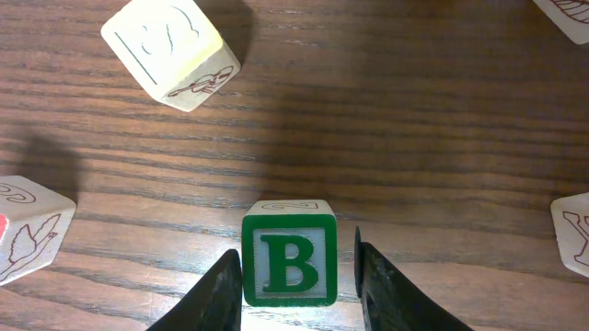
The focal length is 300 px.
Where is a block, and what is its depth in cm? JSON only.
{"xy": [289, 226], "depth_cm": 8.9}
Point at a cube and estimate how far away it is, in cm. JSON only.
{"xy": [569, 208], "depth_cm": 11.2}
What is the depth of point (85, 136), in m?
0.13
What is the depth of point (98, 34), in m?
0.12
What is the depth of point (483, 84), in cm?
12.1
